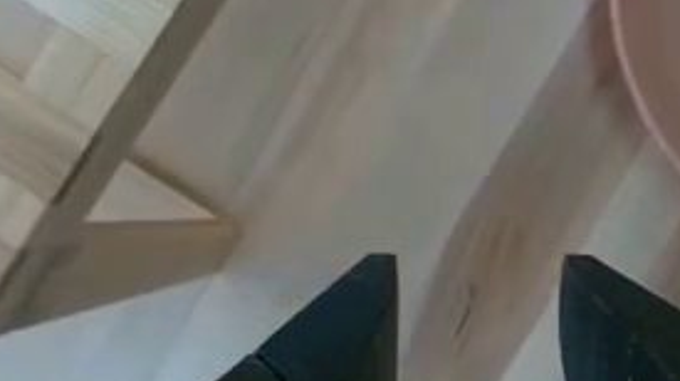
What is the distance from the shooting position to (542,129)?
0.297 metres

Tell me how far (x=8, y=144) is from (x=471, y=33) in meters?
0.199

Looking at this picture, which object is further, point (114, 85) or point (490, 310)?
point (490, 310)

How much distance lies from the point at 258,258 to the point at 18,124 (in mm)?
172

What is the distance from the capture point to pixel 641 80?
282 mm

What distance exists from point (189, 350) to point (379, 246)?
0.267ft

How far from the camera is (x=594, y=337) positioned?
0.292 feet

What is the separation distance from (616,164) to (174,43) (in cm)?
19.9

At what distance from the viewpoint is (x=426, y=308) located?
30.0 centimetres

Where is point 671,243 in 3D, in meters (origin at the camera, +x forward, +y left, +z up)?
(0.289, -0.123, -0.020)

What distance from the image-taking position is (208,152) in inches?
12.31

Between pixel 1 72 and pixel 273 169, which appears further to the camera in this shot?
pixel 273 169

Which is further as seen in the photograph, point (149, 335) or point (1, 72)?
point (149, 335)

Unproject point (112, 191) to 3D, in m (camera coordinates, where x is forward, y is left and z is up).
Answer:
(0.311, 0.085, 0.000)

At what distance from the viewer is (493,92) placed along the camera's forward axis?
299 mm

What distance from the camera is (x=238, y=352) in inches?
12.13

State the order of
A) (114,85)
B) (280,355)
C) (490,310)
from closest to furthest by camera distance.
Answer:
(280,355) → (114,85) → (490,310)

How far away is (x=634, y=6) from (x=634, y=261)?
0.312 ft

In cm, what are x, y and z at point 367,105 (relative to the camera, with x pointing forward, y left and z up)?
(30.5, -1.1, 3.3)

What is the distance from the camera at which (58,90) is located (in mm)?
141

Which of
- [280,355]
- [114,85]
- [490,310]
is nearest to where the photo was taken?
[280,355]

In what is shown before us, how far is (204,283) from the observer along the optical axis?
12.23 inches
